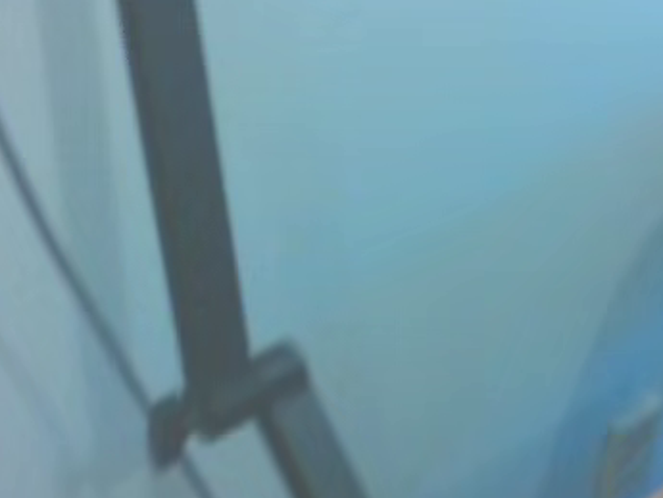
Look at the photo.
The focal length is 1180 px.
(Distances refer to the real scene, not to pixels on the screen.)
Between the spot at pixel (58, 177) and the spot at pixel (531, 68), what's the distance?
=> About 34.7 cm.
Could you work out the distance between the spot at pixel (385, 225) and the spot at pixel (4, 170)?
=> I'd say 27.2 cm.
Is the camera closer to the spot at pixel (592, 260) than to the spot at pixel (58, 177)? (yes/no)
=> no
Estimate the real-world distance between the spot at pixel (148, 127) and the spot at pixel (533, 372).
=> Around 57.0 cm, point to point.
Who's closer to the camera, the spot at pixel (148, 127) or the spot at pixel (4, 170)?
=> The spot at pixel (148, 127), I think.
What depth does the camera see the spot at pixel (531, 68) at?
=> Approximately 78.3 cm.
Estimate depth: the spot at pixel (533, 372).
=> The camera is 96.1 cm from the spot at pixel (533, 372).
